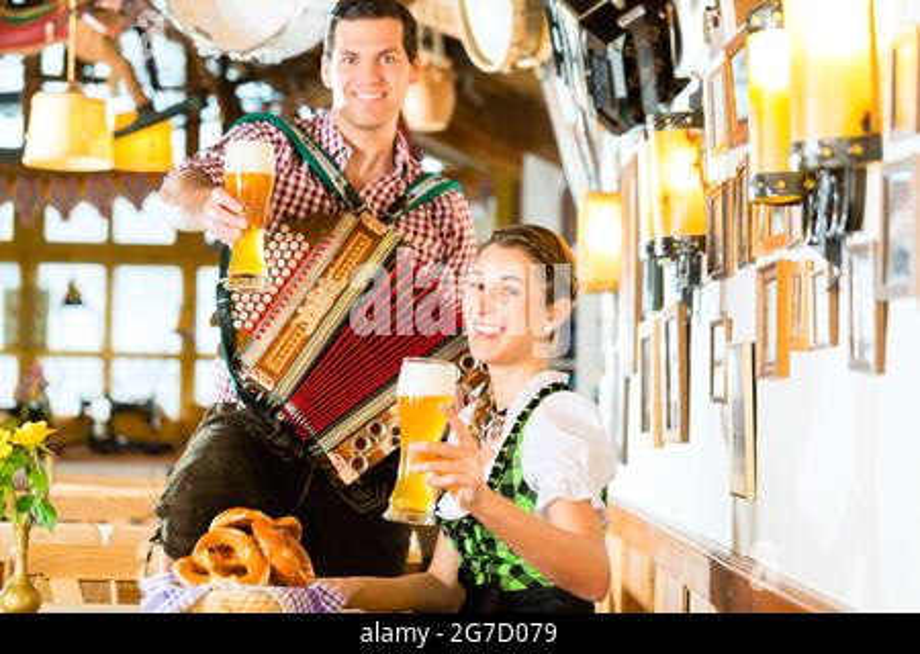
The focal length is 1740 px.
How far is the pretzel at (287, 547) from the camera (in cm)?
227.0
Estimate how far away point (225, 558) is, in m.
2.24
